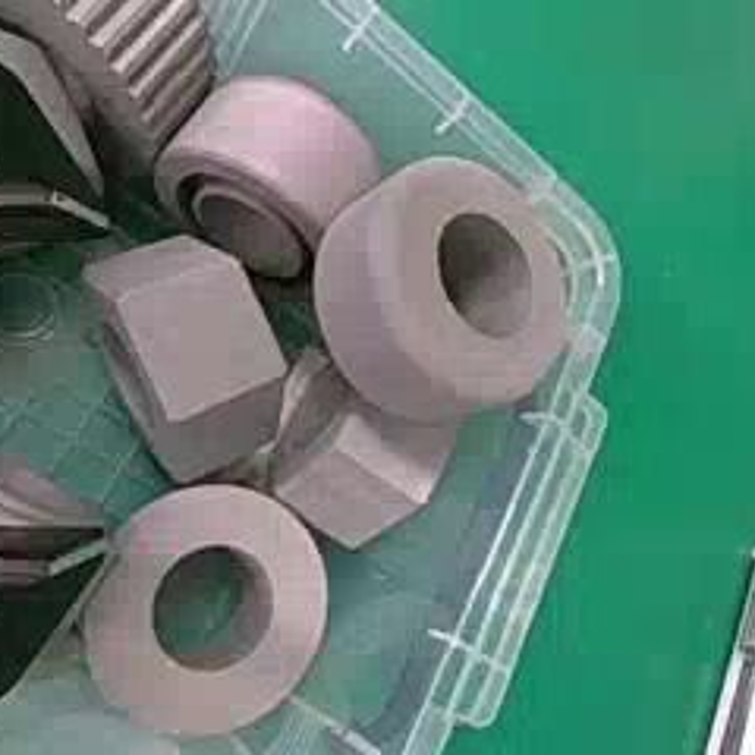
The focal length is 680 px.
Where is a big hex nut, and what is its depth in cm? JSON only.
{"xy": [196, 363], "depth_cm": 25.0}
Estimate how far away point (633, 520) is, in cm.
46.9
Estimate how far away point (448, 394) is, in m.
0.24
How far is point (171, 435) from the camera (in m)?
0.26
